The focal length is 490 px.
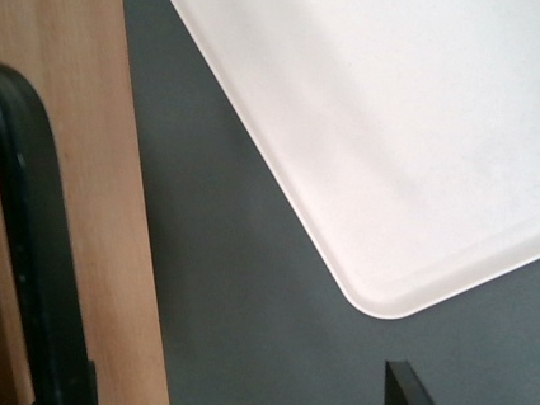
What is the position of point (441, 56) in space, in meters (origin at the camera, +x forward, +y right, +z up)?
(0.321, 0.112, 0.096)

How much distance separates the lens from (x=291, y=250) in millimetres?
378

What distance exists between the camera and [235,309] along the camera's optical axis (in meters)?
0.402

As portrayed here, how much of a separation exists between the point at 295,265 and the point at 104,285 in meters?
0.222

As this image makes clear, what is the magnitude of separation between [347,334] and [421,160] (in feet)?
0.476

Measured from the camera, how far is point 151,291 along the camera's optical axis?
0.649 ft

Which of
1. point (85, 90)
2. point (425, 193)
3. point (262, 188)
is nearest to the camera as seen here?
point (85, 90)

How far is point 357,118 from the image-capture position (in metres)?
0.343

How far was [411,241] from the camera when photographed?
1.150ft

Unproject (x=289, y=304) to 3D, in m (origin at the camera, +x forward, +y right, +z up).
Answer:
(0.388, 0.015, -0.081)

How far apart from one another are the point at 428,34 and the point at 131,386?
0.275 meters

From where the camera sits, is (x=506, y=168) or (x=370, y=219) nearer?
(x=506, y=168)

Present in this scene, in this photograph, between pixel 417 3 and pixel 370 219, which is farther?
pixel 370 219

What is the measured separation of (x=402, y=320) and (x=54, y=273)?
30.6 cm

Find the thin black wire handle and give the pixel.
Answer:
(24, 215)

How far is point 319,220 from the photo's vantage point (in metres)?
0.365

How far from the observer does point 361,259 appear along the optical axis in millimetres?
363

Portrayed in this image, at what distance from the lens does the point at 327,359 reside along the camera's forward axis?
0.390 meters
